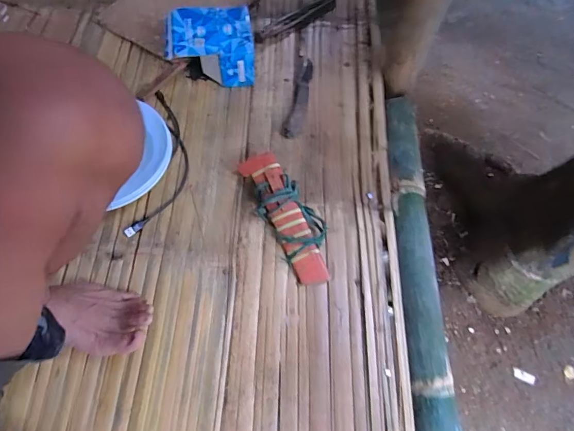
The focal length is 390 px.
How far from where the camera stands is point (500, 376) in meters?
1.27

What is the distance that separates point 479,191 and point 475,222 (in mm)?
127

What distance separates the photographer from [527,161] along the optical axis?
1.60 m

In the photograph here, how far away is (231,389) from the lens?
0.54 metres

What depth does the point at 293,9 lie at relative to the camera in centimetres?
91.8

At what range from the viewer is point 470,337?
50.98 inches

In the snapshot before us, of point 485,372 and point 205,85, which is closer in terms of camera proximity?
point 205,85

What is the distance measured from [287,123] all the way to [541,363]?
1.22 m

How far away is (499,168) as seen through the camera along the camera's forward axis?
1317 millimetres

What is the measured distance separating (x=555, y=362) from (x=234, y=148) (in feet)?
4.31

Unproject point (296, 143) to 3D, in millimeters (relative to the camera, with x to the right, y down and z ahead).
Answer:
(17, -133, 718)

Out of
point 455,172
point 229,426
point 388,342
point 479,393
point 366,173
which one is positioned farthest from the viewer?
point 455,172

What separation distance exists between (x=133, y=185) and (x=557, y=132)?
5.839 feet

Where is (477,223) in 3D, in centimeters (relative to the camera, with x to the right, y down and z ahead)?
(70.0, 2.9, 143.7)

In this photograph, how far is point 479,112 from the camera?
1.68m

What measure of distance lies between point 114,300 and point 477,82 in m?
1.77

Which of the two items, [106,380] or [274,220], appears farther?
[274,220]

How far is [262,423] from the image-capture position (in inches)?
20.43

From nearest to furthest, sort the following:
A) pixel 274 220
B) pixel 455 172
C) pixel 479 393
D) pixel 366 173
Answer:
pixel 274 220, pixel 366 173, pixel 479 393, pixel 455 172

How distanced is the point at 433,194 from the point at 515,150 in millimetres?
427

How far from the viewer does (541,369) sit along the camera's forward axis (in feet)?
4.25

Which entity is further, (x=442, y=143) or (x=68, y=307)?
(x=442, y=143)

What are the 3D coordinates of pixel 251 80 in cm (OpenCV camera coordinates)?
(-6.9, -26.0, 75.1)
